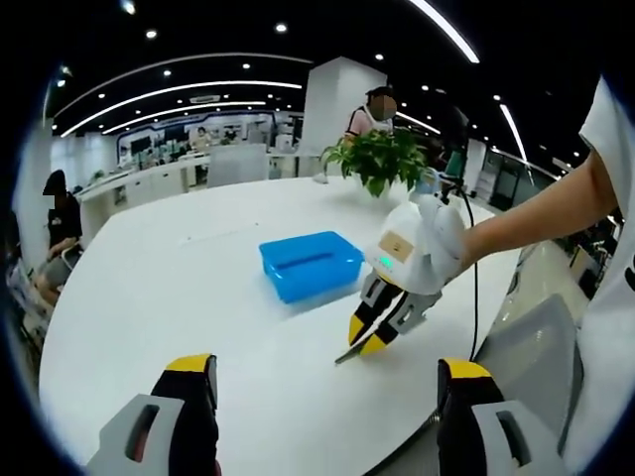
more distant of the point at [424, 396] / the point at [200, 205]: the point at [200, 205]
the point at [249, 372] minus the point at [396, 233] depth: 0.071 m
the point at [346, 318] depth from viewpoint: 0.321 m
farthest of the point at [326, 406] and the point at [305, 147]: the point at [305, 147]
